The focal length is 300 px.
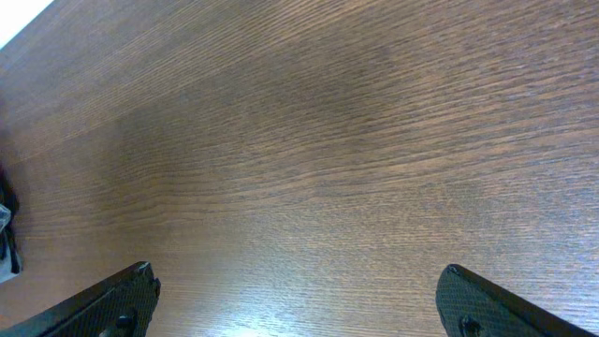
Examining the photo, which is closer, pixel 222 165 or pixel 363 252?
pixel 363 252

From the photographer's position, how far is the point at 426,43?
0.527 ft

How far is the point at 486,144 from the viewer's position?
0.496 feet

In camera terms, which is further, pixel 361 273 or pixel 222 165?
pixel 222 165

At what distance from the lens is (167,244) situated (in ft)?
0.889

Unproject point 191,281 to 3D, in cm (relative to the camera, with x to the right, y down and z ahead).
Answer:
(-9.1, 9.8, 26.0)

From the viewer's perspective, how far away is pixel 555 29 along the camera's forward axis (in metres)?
0.135

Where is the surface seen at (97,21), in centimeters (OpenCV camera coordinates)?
(-19.4, -14.2, 29.4)

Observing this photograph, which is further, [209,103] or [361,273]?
[209,103]

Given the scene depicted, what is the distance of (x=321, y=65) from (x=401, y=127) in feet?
0.207

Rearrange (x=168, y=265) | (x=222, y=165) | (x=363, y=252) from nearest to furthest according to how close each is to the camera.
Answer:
1. (x=363, y=252)
2. (x=222, y=165)
3. (x=168, y=265)

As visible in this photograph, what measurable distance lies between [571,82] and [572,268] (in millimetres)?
85

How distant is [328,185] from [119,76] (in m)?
0.231

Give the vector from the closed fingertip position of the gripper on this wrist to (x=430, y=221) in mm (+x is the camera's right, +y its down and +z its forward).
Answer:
(74, -5, 72)

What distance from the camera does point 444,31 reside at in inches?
6.15

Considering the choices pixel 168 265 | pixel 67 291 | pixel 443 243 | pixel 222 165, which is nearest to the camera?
pixel 443 243

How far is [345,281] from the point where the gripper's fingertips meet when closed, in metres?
0.109

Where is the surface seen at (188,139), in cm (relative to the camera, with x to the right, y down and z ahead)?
(-8.8, -2.2, 24.8)

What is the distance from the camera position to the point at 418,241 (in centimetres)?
17.0

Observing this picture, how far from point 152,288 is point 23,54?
43.5cm

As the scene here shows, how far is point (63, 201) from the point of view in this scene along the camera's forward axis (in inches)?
13.90

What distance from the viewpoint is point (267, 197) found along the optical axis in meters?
0.216

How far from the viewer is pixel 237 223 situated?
231 millimetres

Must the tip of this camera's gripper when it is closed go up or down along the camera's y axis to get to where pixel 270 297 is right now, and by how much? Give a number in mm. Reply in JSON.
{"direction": "down", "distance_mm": 60}

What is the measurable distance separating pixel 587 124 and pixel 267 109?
16.9 centimetres

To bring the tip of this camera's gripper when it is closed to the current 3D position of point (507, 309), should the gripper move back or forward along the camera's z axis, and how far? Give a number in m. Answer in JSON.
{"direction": "back", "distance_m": 0.029}

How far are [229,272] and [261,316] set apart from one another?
41mm
